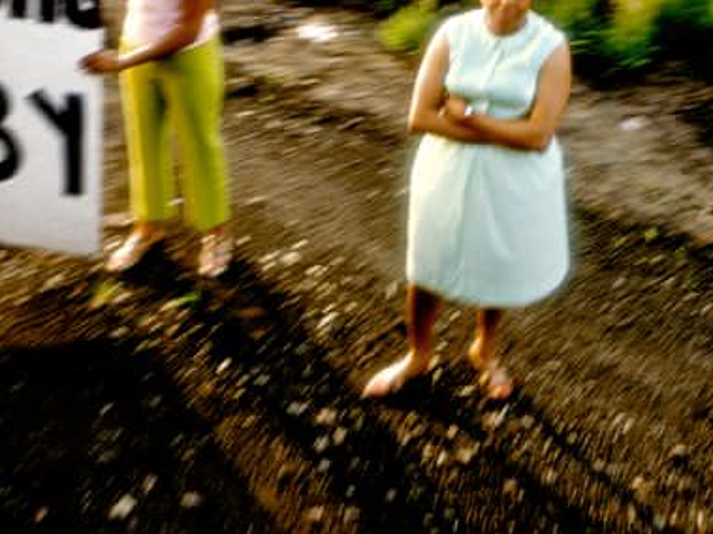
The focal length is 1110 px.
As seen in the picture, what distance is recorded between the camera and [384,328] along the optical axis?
4.32 metres

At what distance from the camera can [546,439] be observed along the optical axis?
3.90 meters

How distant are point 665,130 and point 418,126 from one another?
309 cm

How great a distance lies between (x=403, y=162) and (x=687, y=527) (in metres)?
2.36

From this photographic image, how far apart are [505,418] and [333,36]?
3240 millimetres

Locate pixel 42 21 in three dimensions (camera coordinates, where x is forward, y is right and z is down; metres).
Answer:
(3.47, -1.02, -0.80)

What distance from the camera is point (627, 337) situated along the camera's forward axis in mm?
4504

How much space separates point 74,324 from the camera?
4.02 meters

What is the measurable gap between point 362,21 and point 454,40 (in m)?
3.48

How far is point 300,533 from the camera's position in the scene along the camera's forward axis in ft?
11.0

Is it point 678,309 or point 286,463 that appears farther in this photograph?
point 678,309

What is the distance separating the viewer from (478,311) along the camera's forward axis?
430cm

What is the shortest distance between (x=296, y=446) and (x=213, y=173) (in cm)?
110

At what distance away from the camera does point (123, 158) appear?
16.8ft

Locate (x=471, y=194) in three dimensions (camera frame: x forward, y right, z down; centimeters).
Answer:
(343, 34, -22)

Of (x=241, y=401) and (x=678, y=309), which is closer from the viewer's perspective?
(x=241, y=401)

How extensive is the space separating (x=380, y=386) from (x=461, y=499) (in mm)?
518

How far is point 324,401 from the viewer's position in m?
3.88

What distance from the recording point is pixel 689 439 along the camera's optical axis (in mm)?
4034

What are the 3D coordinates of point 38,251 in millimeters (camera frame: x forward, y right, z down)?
(4155, -1217, -59)
